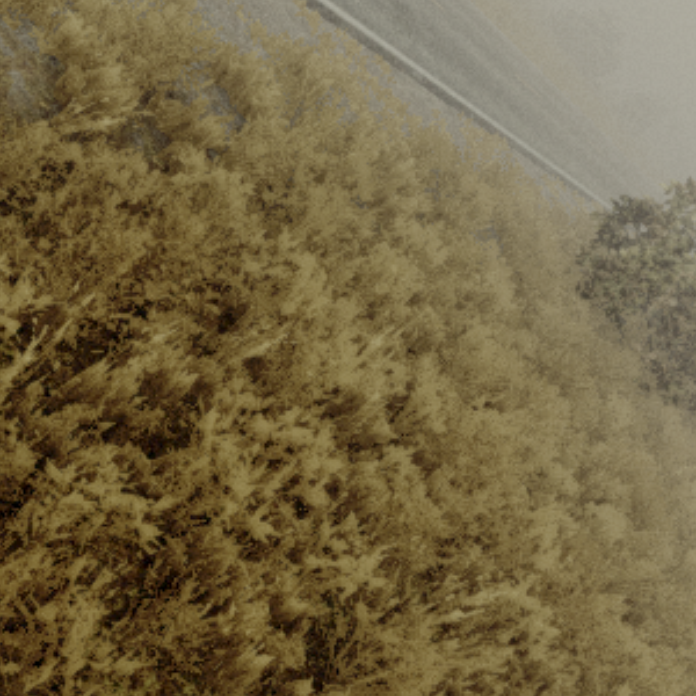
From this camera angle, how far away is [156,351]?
12.9ft

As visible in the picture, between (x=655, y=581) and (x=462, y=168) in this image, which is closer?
(x=655, y=581)

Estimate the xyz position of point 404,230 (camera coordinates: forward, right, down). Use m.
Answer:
(7.01, 0.55, -1.16)

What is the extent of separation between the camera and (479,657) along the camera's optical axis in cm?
468

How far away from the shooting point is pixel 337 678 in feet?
13.7

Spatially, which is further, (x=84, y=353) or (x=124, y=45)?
(x=124, y=45)

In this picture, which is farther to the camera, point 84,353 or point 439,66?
point 439,66

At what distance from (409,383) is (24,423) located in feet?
11.3

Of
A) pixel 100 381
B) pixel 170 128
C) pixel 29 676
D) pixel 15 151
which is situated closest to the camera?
pixel 29 676

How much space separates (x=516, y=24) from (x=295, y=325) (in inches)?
1061

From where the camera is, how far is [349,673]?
4121mm

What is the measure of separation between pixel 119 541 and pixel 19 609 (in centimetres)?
95

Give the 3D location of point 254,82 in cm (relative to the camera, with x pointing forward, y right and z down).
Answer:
(633, -83, -237)

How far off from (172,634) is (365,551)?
177 cm

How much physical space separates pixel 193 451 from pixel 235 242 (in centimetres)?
159

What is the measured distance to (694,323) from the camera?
40.1 feet

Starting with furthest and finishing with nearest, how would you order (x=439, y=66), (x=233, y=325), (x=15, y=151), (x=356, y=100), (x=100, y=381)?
(x=439, y=66) → (x=356, y=100) → (x=233, y=325) → (x=15, y=151) → (x=100, y=381)

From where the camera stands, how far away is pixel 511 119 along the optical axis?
15382mm

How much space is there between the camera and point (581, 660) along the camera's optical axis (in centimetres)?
551

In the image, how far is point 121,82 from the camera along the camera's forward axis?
4614mm

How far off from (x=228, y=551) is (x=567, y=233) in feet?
36.1

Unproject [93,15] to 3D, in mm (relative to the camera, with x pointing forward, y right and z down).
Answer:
(5151, -1838, -2430)

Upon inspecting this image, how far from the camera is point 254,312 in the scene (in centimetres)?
487
